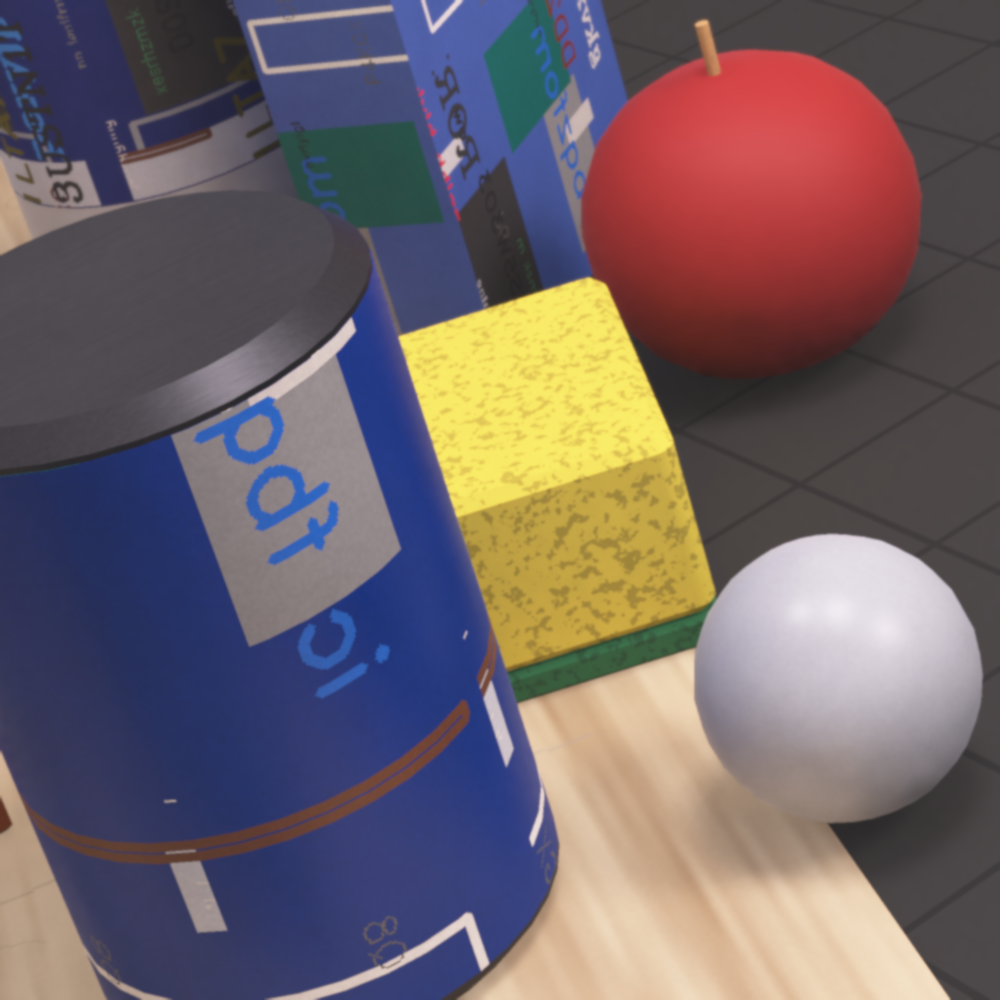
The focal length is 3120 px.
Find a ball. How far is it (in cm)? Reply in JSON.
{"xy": [837, 678], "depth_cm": 44.3}
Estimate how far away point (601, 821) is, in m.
0.487
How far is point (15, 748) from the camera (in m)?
0.440
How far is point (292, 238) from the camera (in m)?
0.433
